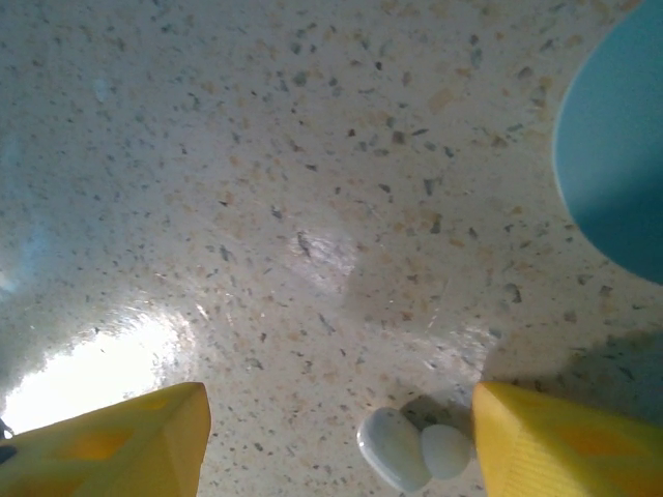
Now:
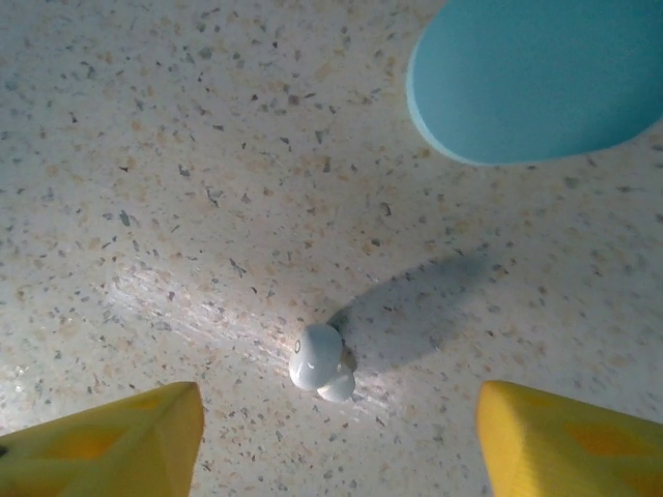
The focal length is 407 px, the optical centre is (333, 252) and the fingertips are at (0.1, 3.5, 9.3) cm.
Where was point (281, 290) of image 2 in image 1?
[372, 360]
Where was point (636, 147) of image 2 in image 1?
out of view
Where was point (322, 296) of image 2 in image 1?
[420, 380]
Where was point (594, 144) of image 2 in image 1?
out of view
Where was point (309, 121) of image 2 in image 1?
[416, 166]
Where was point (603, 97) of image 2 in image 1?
out of view
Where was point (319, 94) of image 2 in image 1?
[432, 131]
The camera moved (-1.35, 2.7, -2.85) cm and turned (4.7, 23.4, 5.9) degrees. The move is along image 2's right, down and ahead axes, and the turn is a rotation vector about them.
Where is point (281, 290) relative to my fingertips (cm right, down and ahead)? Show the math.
Match in image 1: (372, 360)
Lens distortion: small
Without the rotation = (372, 360) rotated by (-4.7, -23.4, -5.9) degrees = (214, 406)
Shift in y = 406 − 290 = 116 px
Pixels from centre = 406 − 252 = 154 px
Depth = (focal length × move down − pixels from centre × move ahead) / shift = (407 × 2.7 − 154 × (-2.85)) / 116 = (1098.9 − (-438.9)) / 116 = 1537.8 / 116 = 13.3 cm
Right of the camera = (x − centre x) × depth / focal length = (281 − 333) × 13.3 / 407 = -1.7 cm
Down from the camera = (y − centre y) × depth / focal length = (290 − 252) × 13.3 / 407 = 1.2 cm
From the fingertips = (right, down, depth) − fingertips = (-1.7, 1.2, 13.3) − (0.1, 3.5, 9.3) = (-1.8, -2.3, 4.0) cm
Between the fingers? no
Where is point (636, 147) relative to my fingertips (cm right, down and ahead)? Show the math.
Match in image 1: out of view, so can't triangulate
Estimated depth ≈ 11.1 cm
Right of the camera = (x − centre x) × depth / focal length = (636 − 333) × 11.1 / 407 = 8.3 cm
Down from the camera = (y − centre y) × depth / focal length = (147 − 252) × 11.1 / 407 = -2.9 cm
From the fingertips = (right, down, depth) − fingertips = (8.3, -2.9, 11.1) − (0.1, 3.5, 9.3) = (8.2, -6.4, 1.8) cm
Between the fingers? no
